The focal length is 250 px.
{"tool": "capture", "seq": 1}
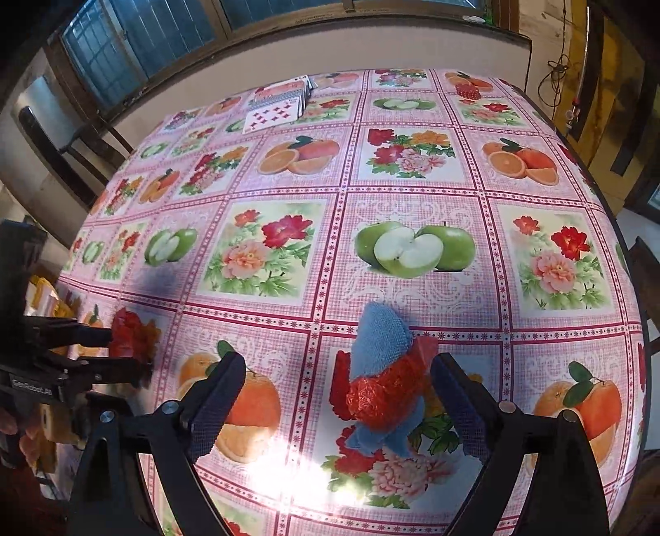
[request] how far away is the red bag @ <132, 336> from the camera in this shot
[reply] 16.3 cm
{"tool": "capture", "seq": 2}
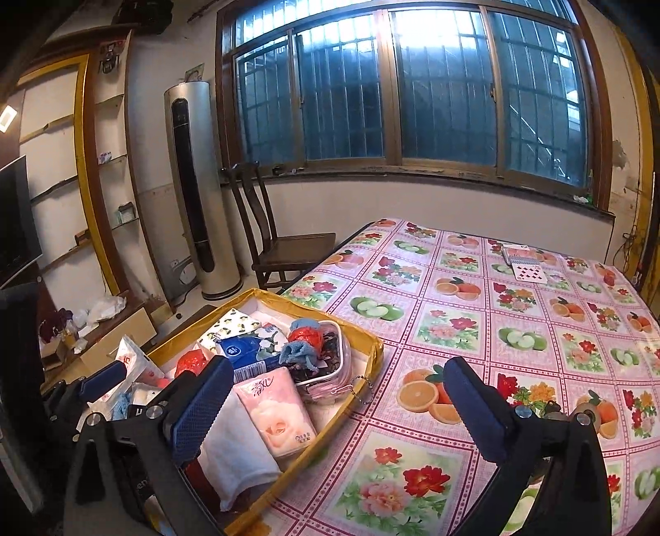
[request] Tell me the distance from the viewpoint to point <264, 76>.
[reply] 147.3 cm
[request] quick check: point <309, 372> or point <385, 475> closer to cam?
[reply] point <385, 475>
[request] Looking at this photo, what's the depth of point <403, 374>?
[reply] 28.6 cm
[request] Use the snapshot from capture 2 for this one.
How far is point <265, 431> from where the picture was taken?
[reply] 18.4 cm
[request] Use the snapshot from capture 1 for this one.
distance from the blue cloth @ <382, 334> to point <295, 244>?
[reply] 10.6 cm
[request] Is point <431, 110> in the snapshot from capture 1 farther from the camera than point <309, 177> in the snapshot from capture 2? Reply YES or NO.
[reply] NO
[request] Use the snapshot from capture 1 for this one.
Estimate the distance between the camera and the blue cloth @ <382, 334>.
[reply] 12.1 cm
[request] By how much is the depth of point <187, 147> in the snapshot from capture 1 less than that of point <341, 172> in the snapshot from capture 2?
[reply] 107.5 cm
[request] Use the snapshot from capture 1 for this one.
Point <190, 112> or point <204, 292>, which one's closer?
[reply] point <204, 292>
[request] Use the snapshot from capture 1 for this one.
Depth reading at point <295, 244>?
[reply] 19.3 cm
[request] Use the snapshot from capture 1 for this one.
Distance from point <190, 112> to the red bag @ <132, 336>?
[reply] 56.9 cm
